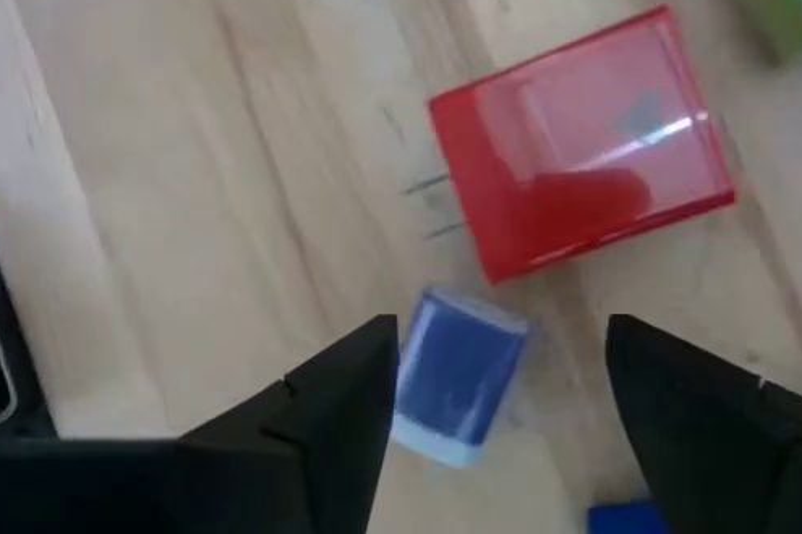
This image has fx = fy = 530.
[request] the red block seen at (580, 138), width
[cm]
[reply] I'd put it at 5.1 centimetres.
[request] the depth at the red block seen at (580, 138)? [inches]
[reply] Looks like 4.2 inches.
